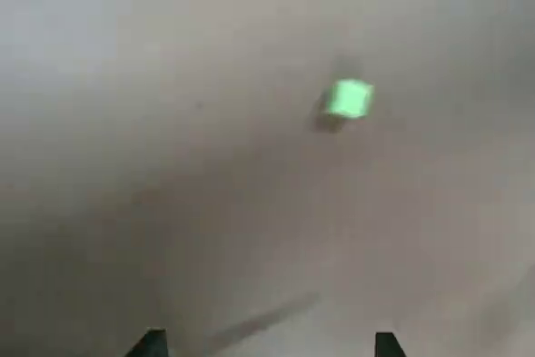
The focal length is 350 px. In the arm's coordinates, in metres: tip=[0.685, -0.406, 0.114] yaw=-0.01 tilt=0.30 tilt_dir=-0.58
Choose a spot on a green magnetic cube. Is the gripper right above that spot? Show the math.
Green magnetic cube: at (350, 102)
Spot straight below the gripper: (245, 251)
Gap right in the picture: about 0.070 m
Gap up in the picture: about 0.104 m
Picture right, in the arm's axes = (cos(yaw), sin(yaw)) = (cos(-0.01), sin(-0.01)) = (1.000, -0.010)
Picture up, in the arm's axes = (-sin(yaw), cos(yaw)) = (0.010, 1.000)
Move = gap right * picture right + gap up * picture up = 0.070 * (1.000, -0.010) + 0.104 * (0.010, 1.000) = (0.071, 0.103) m
Goal = tip + move = (0.685, -0.406) + (0.071, 0.103) = (0.756, -0.303) m
Length of the move = sqrt(0.071^2 + 0.103^2) = 0.125 m
Lined up (within 0.02 m)? 0.125 >= 0.02, so no
